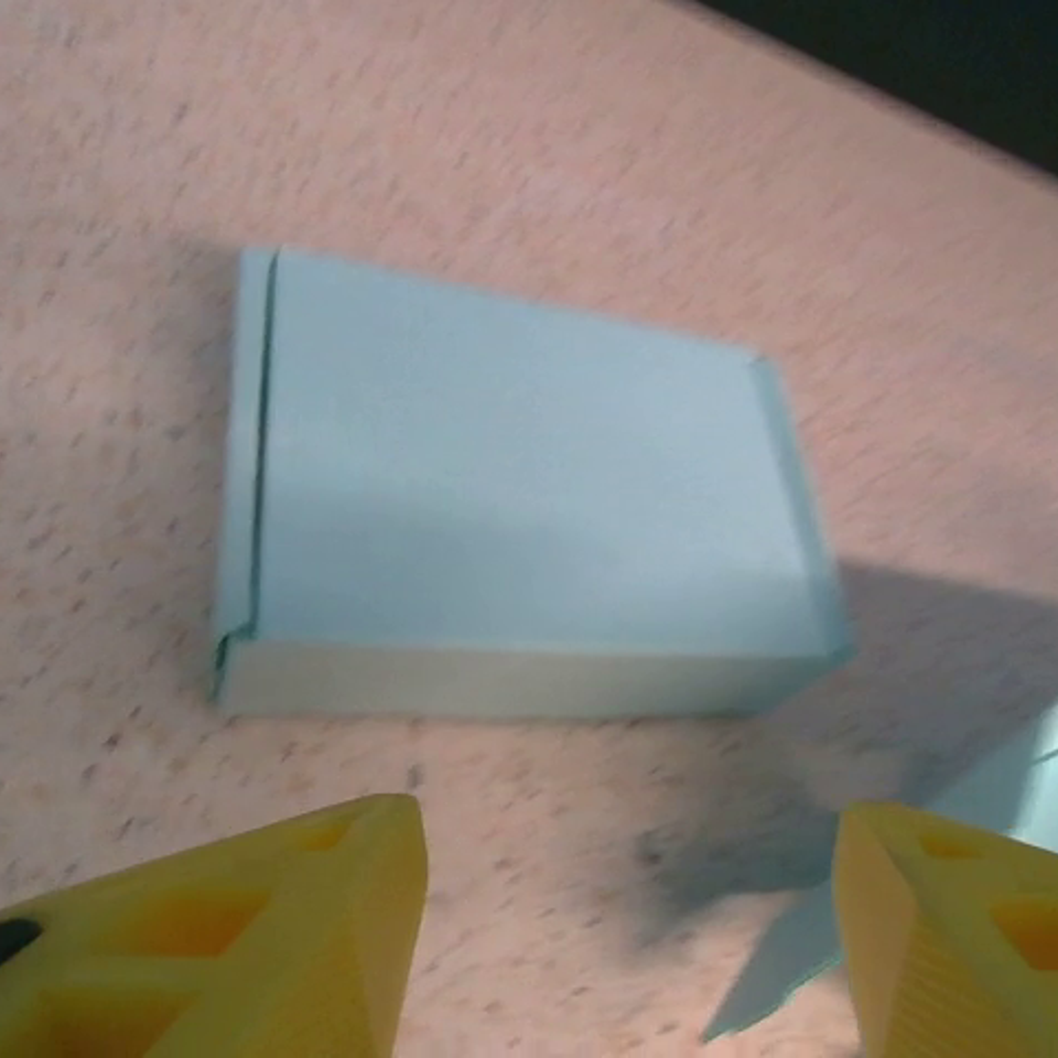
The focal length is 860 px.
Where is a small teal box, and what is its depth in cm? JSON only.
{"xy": [503, 508], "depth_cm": 19.8}
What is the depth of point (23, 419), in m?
0.201
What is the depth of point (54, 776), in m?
0.171
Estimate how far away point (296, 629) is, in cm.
16.4
